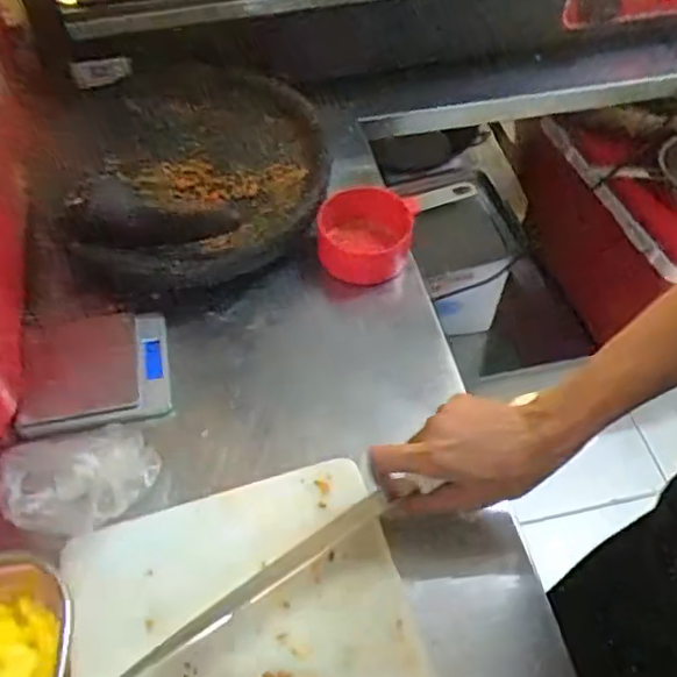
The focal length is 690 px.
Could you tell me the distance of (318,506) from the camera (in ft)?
1.744

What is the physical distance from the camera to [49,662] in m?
0.428

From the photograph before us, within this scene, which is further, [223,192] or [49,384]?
[223,192]

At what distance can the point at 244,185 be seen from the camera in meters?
0.713

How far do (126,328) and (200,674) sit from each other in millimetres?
308

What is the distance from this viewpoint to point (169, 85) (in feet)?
2.468

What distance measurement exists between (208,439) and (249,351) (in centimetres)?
8.9

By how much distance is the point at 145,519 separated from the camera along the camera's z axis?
52.4 cm

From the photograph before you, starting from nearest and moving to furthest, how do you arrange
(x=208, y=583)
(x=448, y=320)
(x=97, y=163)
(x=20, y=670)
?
(x=20, y=670)
(x=208, y=583)
(x=97, y=163)
(x=448, y=320)

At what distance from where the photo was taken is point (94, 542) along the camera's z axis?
0.511 metres

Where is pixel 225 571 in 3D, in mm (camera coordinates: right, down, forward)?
(-85, 174, 514)

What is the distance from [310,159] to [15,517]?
17.32 inches

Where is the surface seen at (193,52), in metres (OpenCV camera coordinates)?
(-0.159, -0.314, 0.758)

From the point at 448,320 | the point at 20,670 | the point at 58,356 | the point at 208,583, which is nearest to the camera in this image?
the point at 20,670

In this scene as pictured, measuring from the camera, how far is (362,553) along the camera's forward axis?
500 millimetres

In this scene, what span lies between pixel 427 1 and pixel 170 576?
663 mm

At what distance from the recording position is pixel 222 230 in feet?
2.055

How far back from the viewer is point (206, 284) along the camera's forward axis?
634mm

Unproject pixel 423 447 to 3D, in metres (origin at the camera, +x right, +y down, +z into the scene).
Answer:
(0.058, 0.074, 0.468)

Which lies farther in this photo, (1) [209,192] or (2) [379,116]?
(2) [379,116]

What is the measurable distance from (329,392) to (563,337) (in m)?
1.065

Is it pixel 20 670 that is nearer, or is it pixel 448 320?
pixel 20 670

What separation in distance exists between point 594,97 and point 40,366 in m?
0.724
